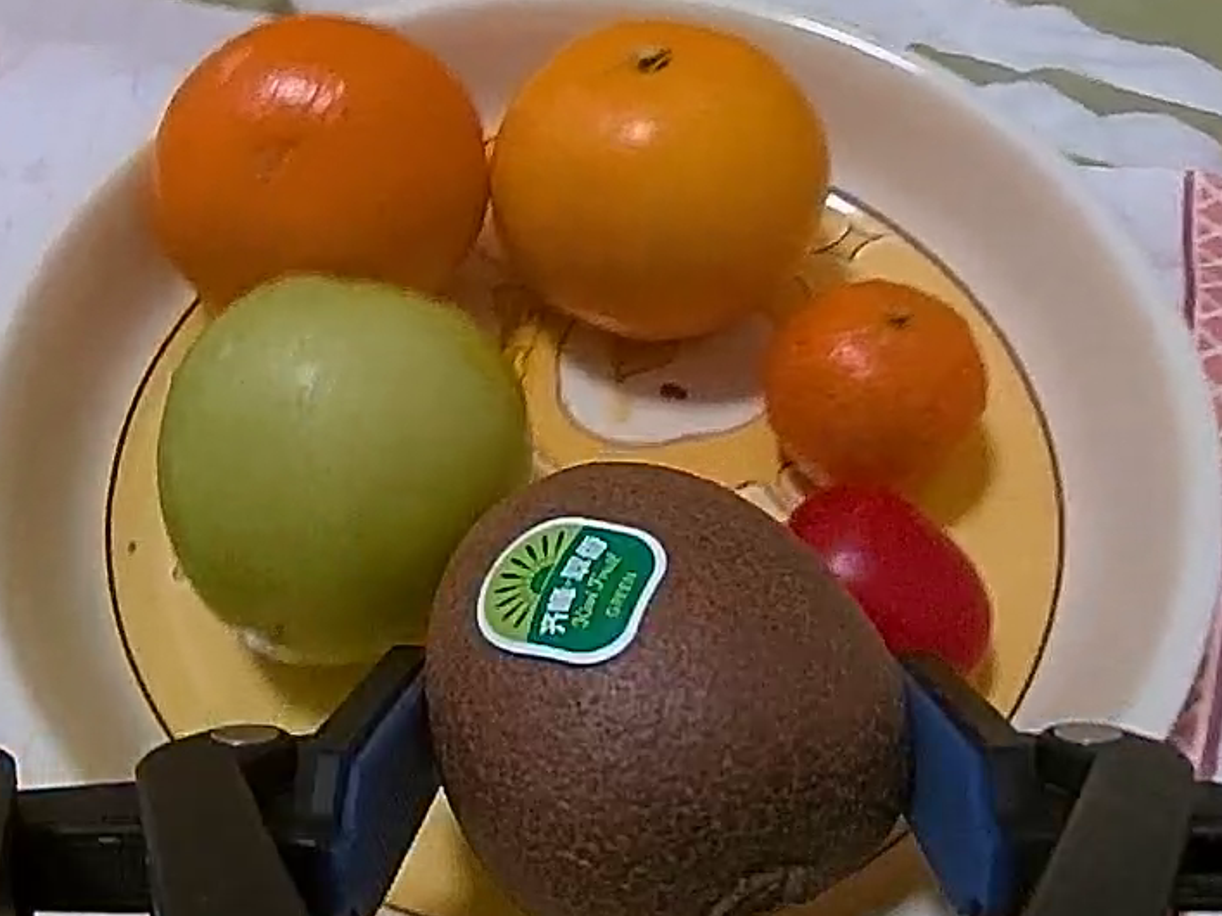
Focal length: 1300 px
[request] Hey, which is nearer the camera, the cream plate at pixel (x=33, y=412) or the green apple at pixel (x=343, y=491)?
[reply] Going with the green apple.
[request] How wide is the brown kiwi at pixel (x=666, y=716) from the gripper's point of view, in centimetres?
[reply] roughly 4.5 cm
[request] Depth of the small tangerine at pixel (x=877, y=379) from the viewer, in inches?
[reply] I'd estimate 7.8 in.
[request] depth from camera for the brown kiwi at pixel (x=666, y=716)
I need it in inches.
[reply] About 4.5 in.
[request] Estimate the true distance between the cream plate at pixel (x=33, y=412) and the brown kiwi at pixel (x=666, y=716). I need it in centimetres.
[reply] approx 13.4 cm
